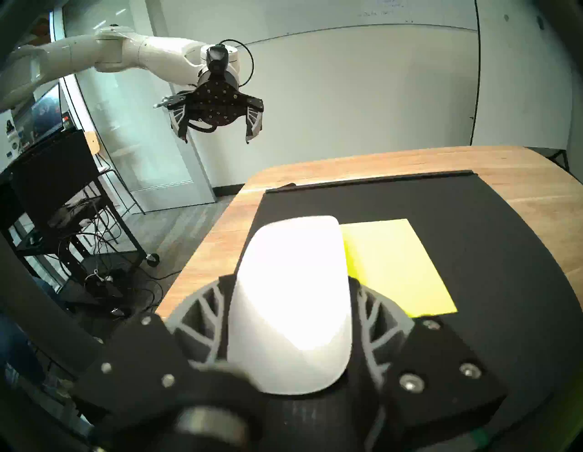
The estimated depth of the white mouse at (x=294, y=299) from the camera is four inches.
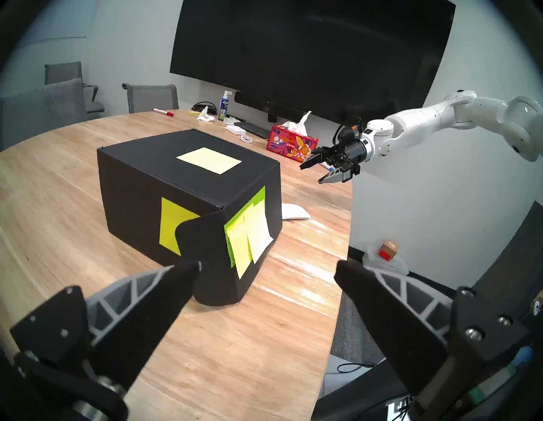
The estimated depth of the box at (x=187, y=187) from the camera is nine inches.
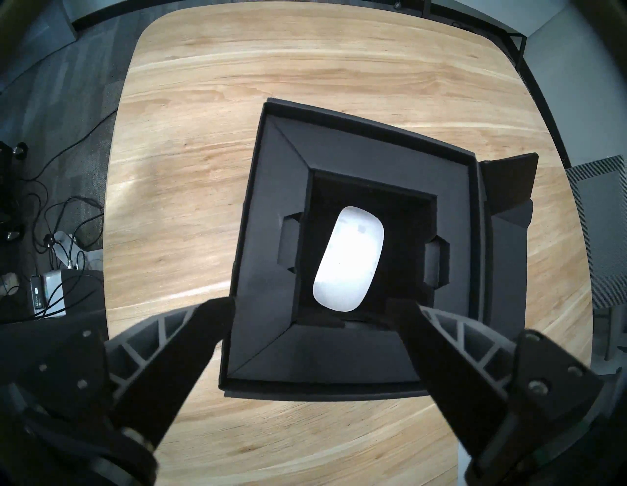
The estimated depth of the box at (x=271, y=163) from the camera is seven inches.
